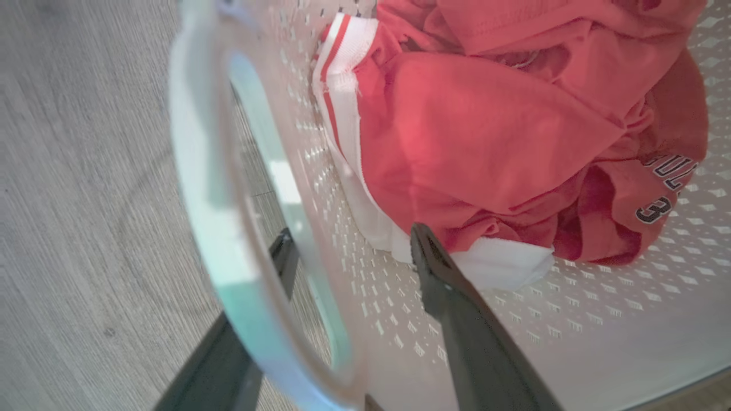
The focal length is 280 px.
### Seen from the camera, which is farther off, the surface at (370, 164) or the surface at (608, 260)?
the surface at (608, 260)

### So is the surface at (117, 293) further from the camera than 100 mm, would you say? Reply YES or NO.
YES

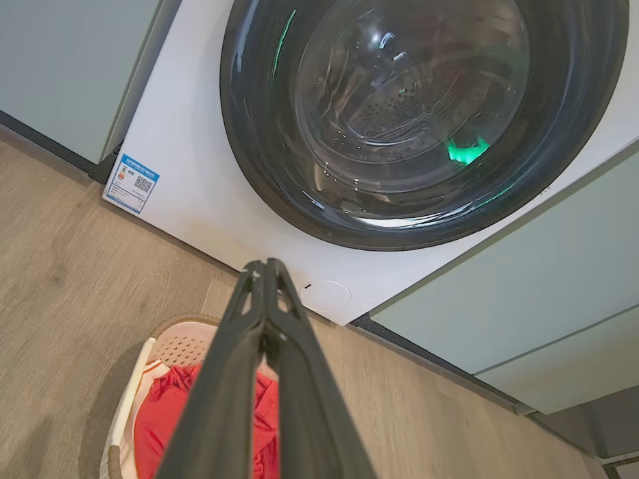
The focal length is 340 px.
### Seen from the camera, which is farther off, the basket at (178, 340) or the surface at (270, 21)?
the basket at (178, 340)

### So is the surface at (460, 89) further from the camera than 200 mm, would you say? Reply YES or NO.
YES

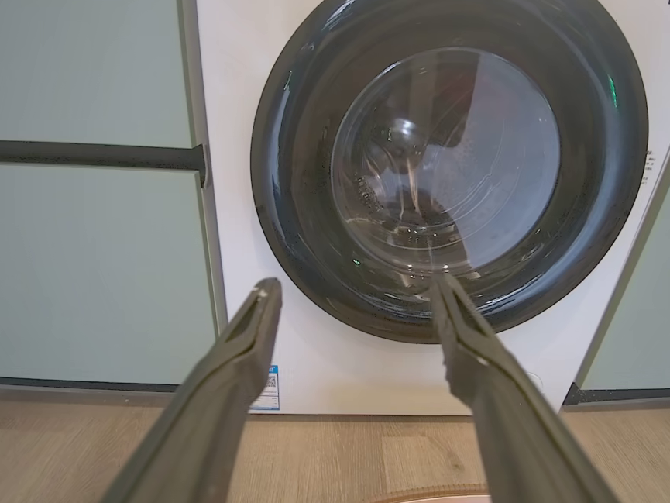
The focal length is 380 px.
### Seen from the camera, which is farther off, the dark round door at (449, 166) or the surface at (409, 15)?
the dark round door at (449, 166)

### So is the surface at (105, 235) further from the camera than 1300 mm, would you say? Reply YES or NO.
NO

